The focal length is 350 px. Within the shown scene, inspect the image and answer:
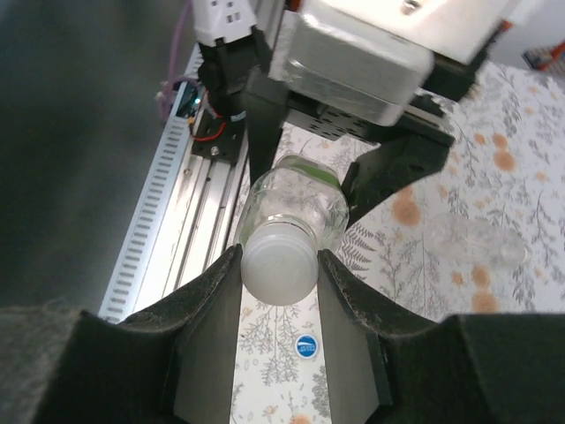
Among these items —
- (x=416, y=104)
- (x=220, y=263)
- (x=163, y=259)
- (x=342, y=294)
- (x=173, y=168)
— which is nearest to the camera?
(x=342, y=294)

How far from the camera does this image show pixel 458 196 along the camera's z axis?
0.557 metres

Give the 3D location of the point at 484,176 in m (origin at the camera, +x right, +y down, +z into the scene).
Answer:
(0.335, -0.058, 0.578)

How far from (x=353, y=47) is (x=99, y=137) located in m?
0.510

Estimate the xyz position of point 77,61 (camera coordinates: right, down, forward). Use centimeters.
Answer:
(-33.4, -24.0, 55.4)

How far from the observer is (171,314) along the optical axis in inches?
3.03

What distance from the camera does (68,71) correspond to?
0.545 m

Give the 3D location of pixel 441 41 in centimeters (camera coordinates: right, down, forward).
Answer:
(4.5, -4.8, 9.9)

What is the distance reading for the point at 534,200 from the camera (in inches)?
22.60

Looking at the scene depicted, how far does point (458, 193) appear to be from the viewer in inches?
22.03

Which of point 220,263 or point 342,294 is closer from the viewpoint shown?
point 342,294

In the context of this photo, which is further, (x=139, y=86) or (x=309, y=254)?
(x=139, y=86)

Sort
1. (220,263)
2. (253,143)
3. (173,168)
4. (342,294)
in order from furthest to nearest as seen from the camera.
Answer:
(173,168) > (253,143) > (220,263) > (342,294)

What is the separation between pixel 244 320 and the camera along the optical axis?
1.456 feet

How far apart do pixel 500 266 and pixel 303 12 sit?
21.67 inches

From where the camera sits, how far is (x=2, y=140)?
48.9cm

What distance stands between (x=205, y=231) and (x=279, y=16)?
0.438 metres

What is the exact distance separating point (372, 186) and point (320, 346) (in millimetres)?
314

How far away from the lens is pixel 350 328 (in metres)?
0.075

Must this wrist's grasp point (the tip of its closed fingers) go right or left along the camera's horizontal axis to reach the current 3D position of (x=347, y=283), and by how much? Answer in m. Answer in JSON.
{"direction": "right", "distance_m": 0.020}

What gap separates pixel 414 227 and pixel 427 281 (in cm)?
8.2

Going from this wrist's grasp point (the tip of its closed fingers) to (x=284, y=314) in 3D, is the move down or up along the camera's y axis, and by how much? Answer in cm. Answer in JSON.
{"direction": "down", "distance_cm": 11.6}

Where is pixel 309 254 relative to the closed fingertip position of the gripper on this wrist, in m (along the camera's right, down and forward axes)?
(0.012, -0.001, -0.010)

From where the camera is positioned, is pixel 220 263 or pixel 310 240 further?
pixel 310 240

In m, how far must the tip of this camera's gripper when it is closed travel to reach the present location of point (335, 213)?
0.056

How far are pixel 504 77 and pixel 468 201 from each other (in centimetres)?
30.5

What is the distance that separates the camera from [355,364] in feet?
0.231
